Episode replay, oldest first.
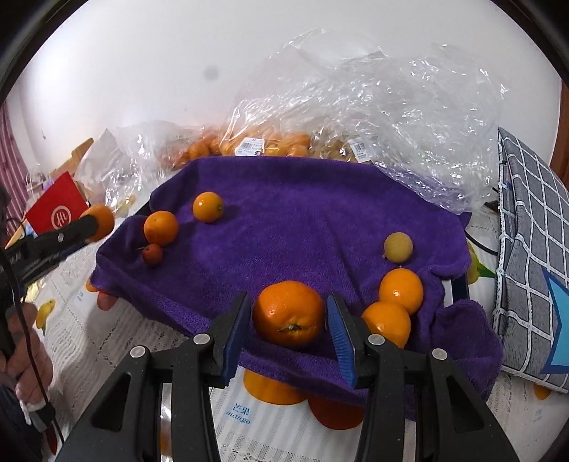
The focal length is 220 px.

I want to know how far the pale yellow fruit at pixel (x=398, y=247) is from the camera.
around 156 mm

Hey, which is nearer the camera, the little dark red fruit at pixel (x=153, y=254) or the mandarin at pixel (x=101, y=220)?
the mandarin

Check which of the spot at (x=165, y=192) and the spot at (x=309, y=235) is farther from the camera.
the spot at (x=165, y=192)

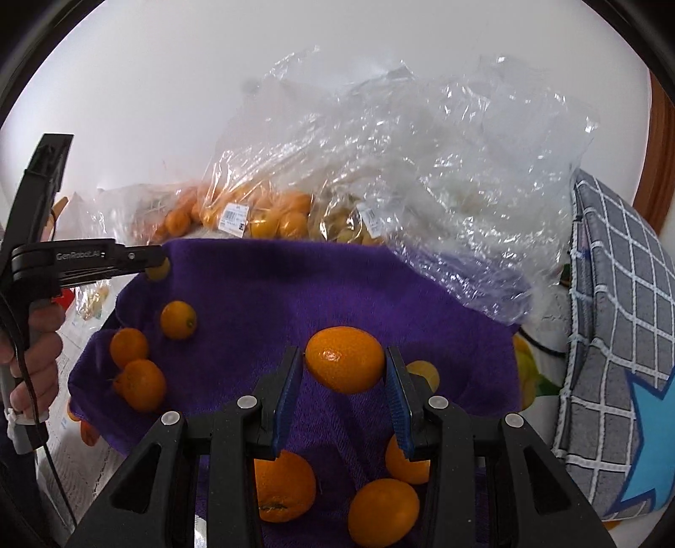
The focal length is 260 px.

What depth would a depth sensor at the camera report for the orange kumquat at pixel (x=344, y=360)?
around 106 mm

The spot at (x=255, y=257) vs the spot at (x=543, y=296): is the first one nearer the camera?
nope

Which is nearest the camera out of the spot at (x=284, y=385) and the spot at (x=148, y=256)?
the spot at (x=284, y=385)

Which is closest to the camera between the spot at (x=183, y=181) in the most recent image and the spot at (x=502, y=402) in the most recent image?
the spot at (x=502, y=402) in the most recent image

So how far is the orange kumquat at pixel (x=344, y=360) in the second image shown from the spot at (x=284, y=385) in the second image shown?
around 29 mm

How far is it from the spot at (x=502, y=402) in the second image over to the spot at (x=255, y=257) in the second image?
around 220 mm

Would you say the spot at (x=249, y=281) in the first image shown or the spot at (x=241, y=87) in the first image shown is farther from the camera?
the spot at (x=241, y=87) in the first image shown

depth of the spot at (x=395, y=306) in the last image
around 194 mm

